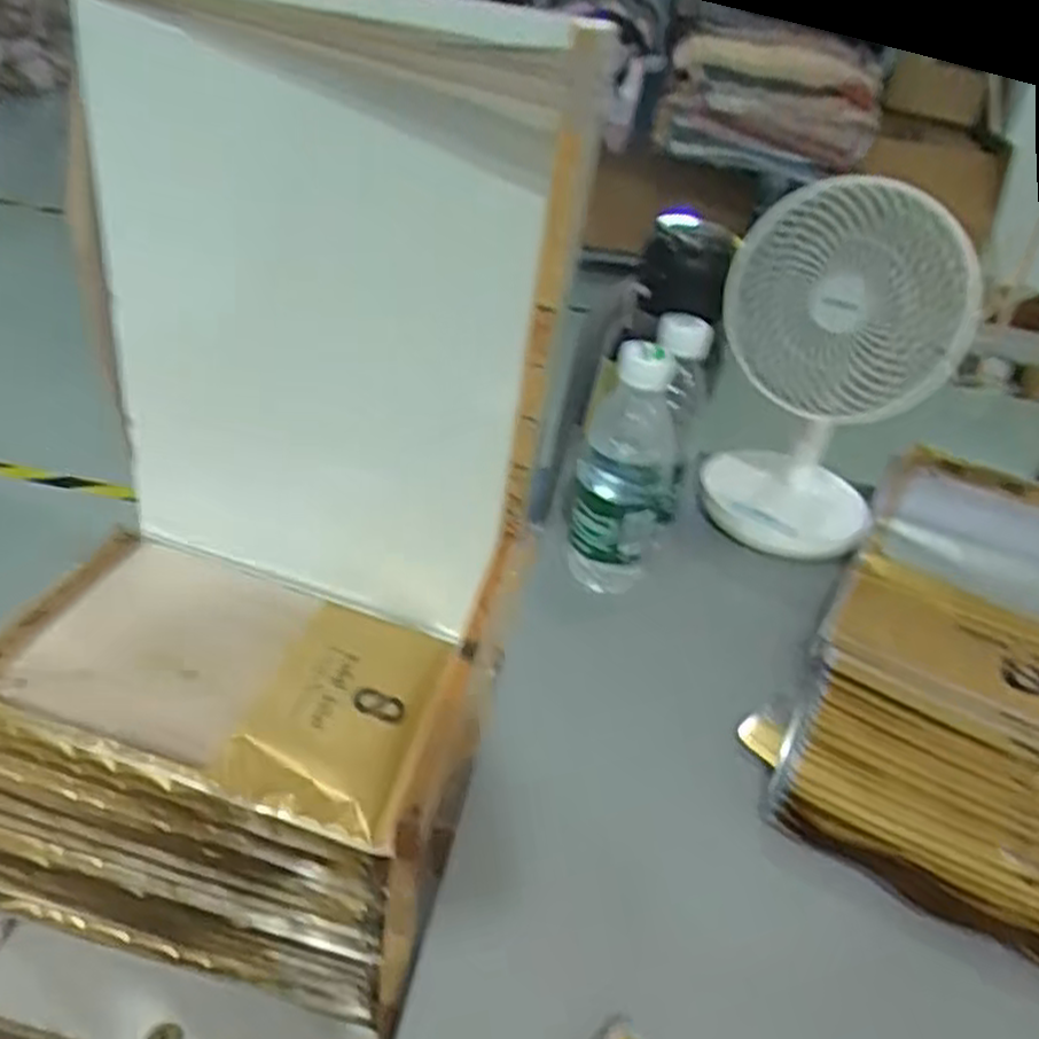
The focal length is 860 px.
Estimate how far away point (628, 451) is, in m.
0.57
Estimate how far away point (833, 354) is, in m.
0.59
